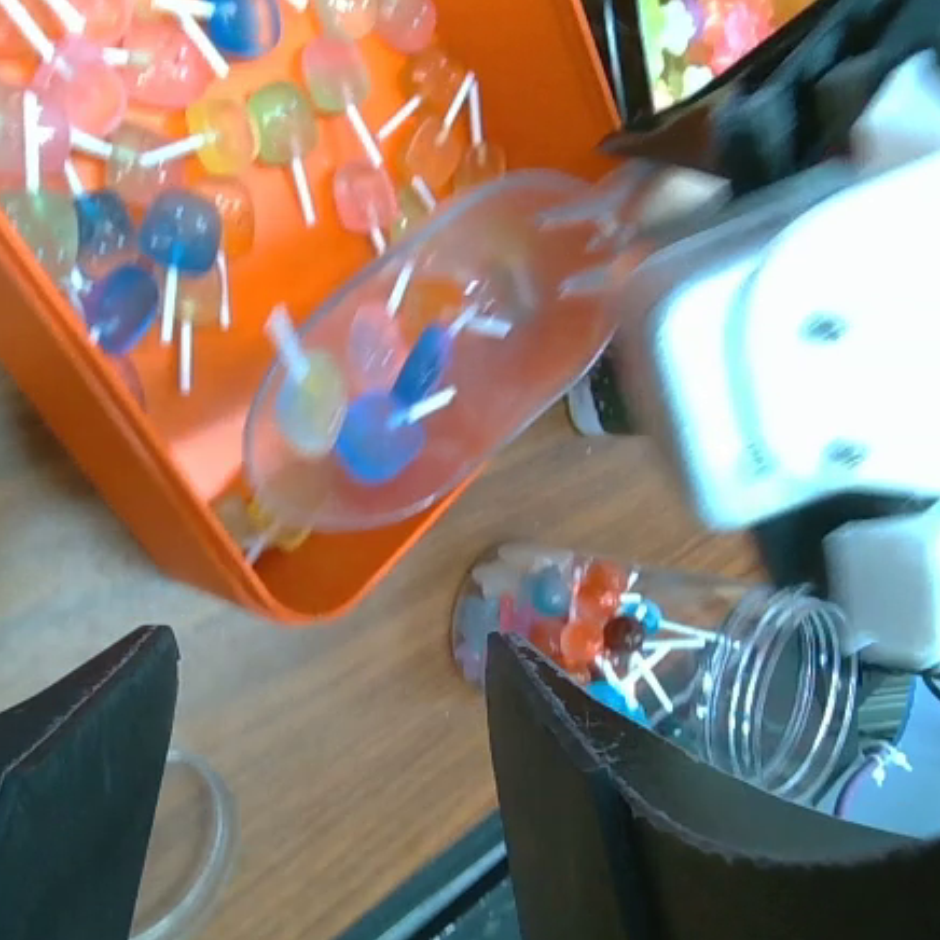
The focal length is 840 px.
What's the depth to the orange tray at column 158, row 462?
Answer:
Approx. 18.4 cm.
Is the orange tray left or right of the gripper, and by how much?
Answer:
Left: 3.9 cm.
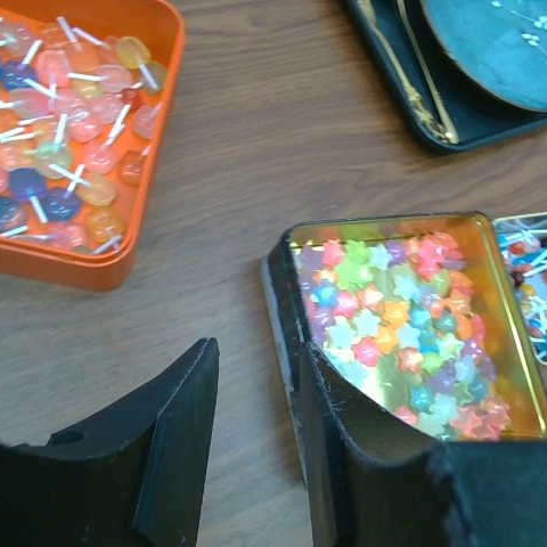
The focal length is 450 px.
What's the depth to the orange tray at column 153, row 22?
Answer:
Approx. 29.7 cm.
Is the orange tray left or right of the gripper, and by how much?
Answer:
Left: 7.8 cm.
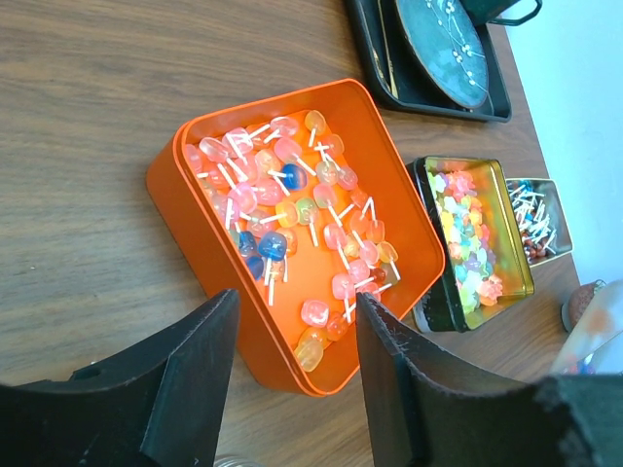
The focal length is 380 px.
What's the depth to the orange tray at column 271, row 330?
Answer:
Approx. 21.9 cm.
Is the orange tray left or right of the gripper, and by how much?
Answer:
Left: 1.9 cm.
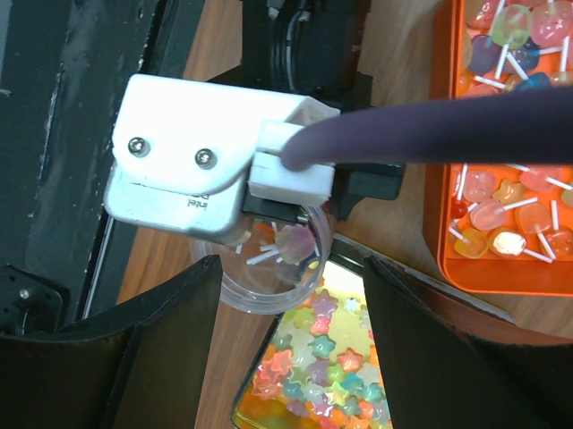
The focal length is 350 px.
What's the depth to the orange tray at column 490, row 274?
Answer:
Approx. 22.9 cm.
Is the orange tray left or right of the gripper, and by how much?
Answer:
Right: 13.0 cm.
